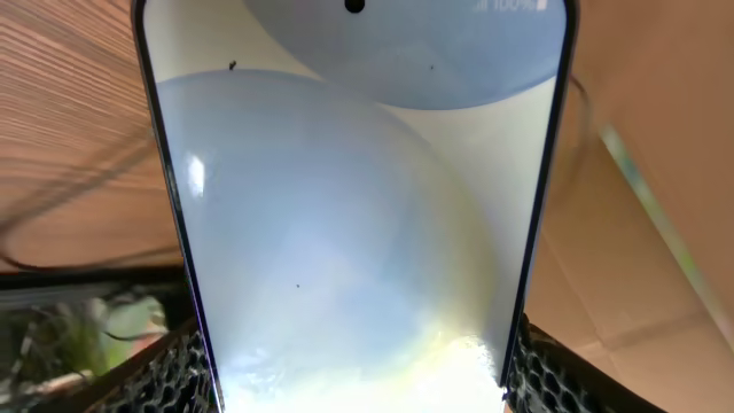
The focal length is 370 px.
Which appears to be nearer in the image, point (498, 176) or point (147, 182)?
point (498, 176)

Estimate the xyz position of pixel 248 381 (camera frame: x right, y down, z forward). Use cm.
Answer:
(-2.8, 4.1, 8.6)

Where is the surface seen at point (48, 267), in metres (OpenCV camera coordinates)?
(-0.329, 0.062, 0.379)

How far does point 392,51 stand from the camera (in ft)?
0.20

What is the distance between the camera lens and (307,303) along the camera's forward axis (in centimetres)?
8.0

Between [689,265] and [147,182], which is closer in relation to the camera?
[147,182]

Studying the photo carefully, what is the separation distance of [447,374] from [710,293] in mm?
940

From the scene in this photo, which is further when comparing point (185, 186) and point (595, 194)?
point (595, 194)

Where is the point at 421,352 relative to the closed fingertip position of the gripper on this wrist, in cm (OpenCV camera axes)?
(1.3, -0.1, -1.0)

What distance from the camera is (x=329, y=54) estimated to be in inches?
2.45

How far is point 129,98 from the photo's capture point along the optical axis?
0.708ft

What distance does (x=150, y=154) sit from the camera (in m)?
0.27

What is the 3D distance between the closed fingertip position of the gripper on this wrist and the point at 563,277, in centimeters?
91.3

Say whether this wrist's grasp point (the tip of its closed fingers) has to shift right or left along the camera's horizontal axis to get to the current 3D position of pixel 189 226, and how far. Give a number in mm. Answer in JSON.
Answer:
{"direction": "left", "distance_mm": 34}

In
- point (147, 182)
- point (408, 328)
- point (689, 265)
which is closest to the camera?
point (408, 328)

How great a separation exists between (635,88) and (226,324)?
0.78 meters

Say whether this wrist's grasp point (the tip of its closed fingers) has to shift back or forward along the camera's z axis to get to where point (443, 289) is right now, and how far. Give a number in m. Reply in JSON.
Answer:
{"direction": "back", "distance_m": 0.017}

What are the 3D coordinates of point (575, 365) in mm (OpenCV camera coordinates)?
(39, 30, 70)

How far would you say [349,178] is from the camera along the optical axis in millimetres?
71

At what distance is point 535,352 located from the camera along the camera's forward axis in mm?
81

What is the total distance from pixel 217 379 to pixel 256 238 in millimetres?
38

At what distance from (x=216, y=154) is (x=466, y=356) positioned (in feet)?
0.23

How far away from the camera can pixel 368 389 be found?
0.09 m

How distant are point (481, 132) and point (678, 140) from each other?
2.385ft

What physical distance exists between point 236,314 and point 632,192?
1.00 m

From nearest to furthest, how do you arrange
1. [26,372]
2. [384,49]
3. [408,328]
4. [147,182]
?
[384,49]
[408,328]
[147,182]
[26,372]

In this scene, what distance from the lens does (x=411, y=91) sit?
64 mm
